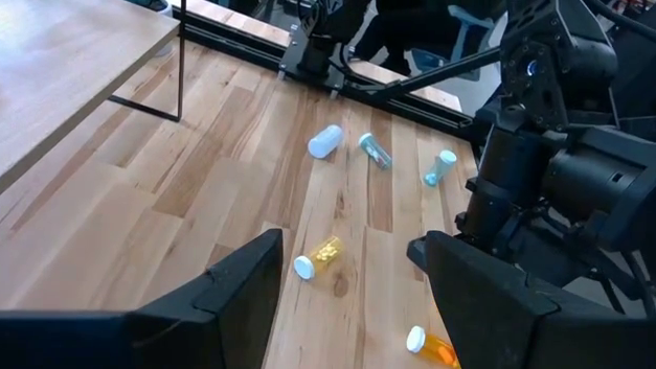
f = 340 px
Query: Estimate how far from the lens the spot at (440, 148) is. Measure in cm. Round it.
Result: 66 cm
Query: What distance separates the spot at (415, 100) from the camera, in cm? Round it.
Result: 71 cm
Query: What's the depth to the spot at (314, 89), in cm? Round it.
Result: 66 cm
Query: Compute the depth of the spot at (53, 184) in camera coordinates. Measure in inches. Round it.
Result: 14 in
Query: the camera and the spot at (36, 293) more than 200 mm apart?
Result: Yes
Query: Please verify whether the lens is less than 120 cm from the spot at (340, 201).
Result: Yes
